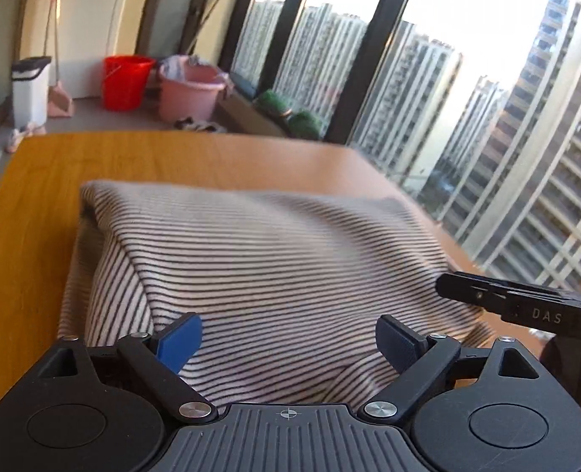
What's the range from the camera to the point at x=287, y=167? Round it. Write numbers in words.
Forty centimetres.

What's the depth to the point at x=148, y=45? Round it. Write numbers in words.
One hundred seventy centimetres.

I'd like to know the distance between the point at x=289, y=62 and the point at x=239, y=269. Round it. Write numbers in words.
One hundred sixty-six centimetres.

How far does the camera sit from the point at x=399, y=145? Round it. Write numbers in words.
One hundred ten centimetres.

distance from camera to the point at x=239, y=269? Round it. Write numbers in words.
Sixteen centimetres.

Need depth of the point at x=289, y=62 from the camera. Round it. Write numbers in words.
One hundred fifty-two centimetres.

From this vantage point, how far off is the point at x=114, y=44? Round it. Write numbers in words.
One hundred fifty-four centimetres.

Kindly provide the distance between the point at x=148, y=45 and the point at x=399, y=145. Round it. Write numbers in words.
One hundred seventy-eight centimetres.

